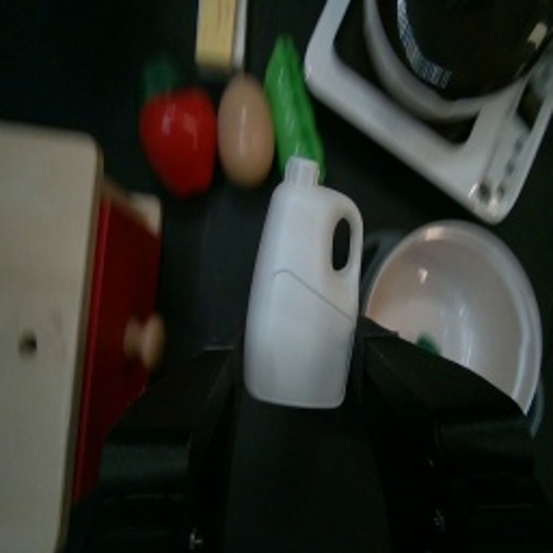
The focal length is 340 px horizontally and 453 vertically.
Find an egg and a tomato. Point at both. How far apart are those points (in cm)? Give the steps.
Egg: pixel (245, 130), depth ≈ 22.1 cm
Tomato: pixel (180, 135), depth ≈ 21.5 cm
Difference in the image plane ≈ 4.1 cm
Depth difference = 22.1 - 21.5 = 0.6 cm
Total distance = sqrt(difference in the image plane^2 + depth difference^2) = sqrt(4.1^2 + 0.6^2) = 4.1 cm
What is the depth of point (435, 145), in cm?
22.8
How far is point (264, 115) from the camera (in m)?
0.226
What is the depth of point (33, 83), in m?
0.248
